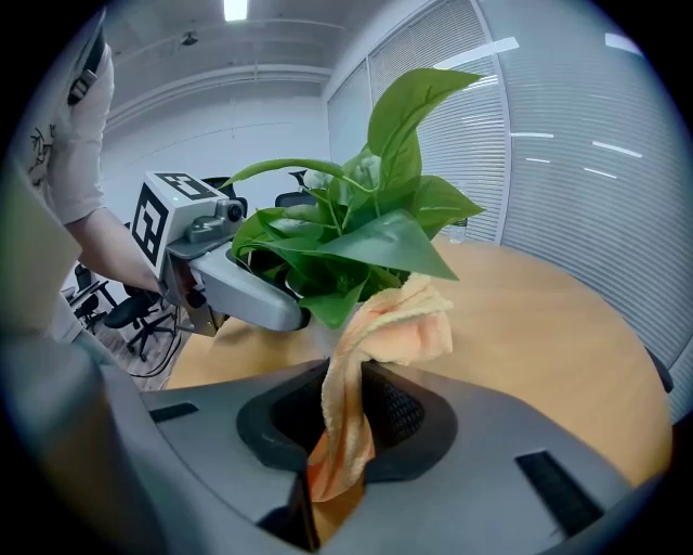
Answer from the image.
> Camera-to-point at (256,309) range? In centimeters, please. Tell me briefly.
About 9.7 centimeters.
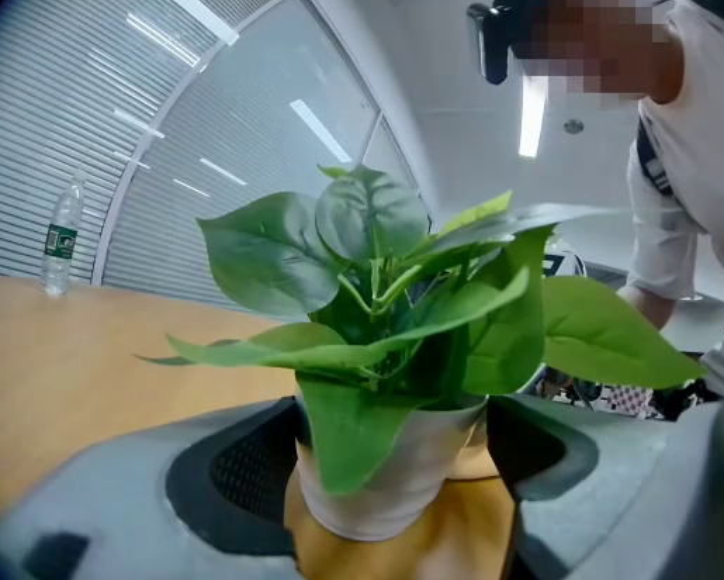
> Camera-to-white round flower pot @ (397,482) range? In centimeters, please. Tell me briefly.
About 8.2 centimeters.
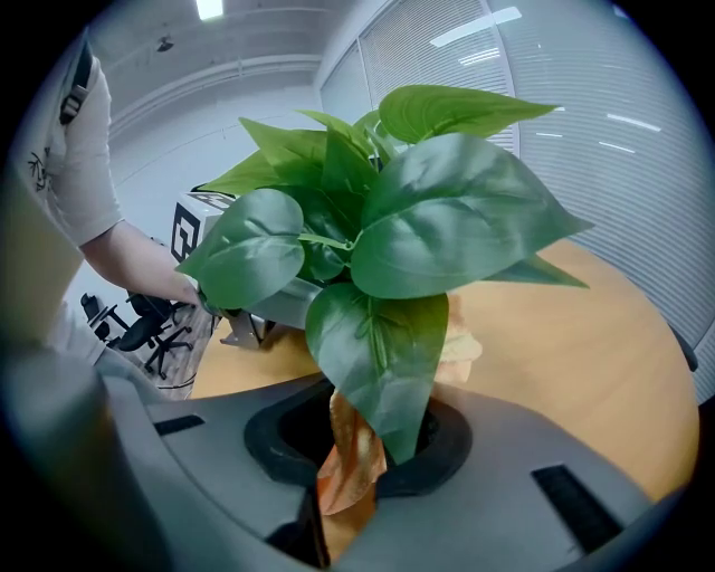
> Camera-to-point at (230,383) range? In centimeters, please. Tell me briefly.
About 15.9 centimeters.
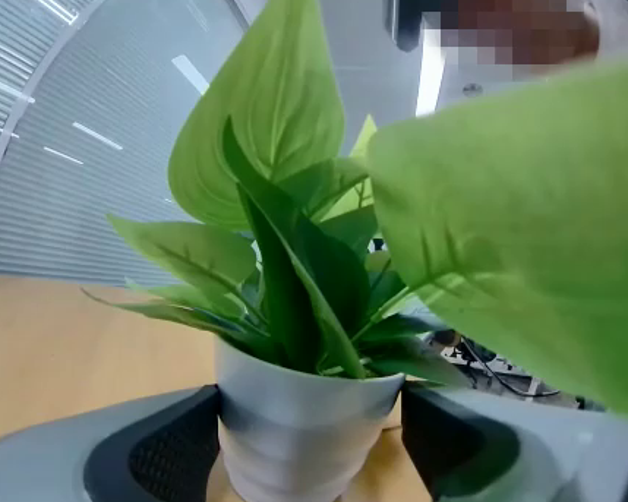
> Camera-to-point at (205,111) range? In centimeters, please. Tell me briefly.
About 9.4 centimeters.
